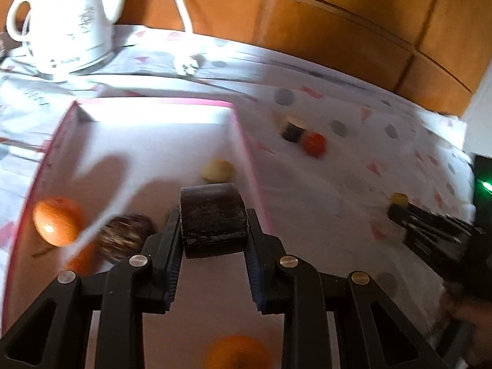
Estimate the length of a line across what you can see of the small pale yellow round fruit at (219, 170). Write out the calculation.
Real size: about 3.0 cm
Edge pixels: (202, 171), (235, 170)
Size in the image = sqrt((235 - 202)^2 + (171 - 170)^2) = 33 px
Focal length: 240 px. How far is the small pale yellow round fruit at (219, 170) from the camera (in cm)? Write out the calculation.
Distance from the camera = focal length * real size / size in the image = 240 * 3.0 / 33 = 21.8 cm
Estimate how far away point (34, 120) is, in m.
0.25
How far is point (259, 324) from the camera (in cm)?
13.7
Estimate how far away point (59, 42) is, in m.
0.29
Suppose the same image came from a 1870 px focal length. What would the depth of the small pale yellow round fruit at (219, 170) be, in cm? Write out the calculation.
Distance from the camera = focal length * real size / size in the image = 1870 * 3.0 / 33 = 170.0 cm
